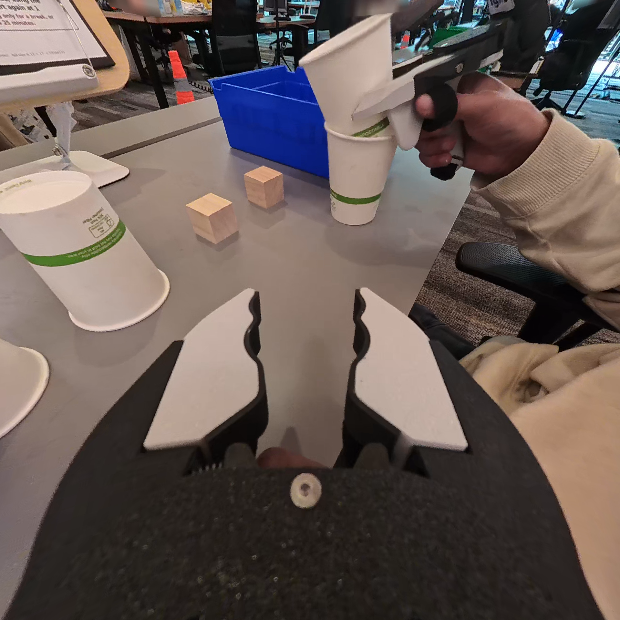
the counter seen at (302, 261) camera range (inches)	12.0
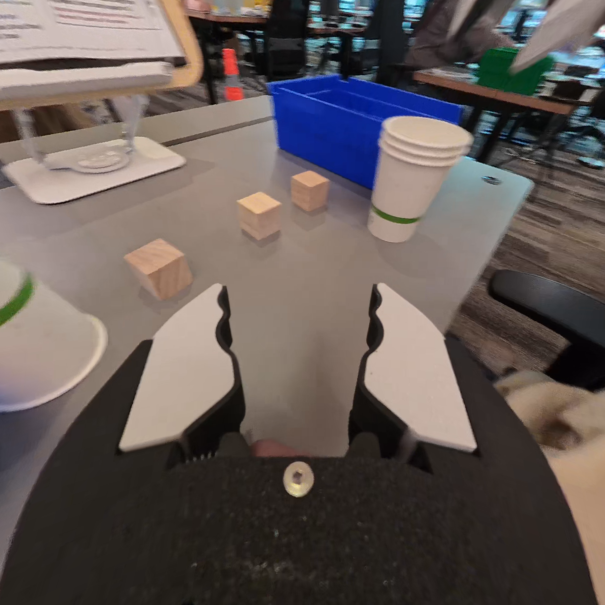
the grey worktop seen at (311, 294) camera range (inches)	11.0
